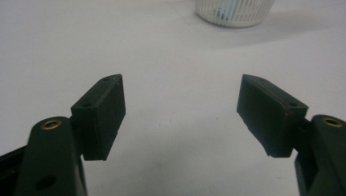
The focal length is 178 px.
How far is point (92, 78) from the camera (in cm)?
18.1
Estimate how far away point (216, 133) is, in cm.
15.0
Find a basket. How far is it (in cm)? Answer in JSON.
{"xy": [234, 12], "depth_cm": 26.2}
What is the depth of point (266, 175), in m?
0.130
